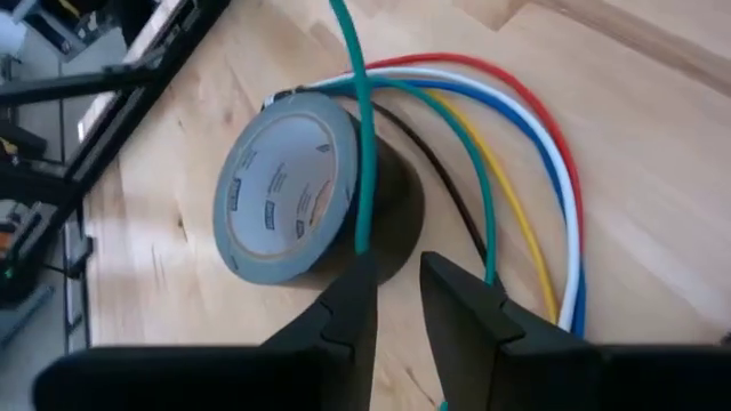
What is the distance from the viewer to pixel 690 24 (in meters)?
0.175

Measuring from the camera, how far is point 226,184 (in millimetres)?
221

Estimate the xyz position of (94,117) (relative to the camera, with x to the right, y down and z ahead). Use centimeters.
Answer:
(-40.7, -13.0, 55.2)

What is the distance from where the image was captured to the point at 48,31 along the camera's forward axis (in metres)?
1.898

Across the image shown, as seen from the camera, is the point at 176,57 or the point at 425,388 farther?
the point at 176,57

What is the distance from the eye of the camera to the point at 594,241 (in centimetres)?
17.3

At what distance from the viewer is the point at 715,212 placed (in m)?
0.152

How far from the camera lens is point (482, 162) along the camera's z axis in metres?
0.213

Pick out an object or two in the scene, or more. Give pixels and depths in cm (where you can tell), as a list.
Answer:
- thin green cord (367, 139)
- grey tape roll (286, 188): 25.0 cm

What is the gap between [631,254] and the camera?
164mm

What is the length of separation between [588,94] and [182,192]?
0.369m

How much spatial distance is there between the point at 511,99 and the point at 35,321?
329.3cm

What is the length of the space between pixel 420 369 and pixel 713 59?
20.4 centimetres

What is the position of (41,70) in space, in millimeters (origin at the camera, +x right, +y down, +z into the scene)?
(-2839, -1168, 3223)

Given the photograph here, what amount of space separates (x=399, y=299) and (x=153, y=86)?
435mm

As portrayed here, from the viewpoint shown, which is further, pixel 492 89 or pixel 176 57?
pixel 176 57

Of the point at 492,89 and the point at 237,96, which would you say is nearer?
the point at 492,89

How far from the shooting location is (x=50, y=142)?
2992mm
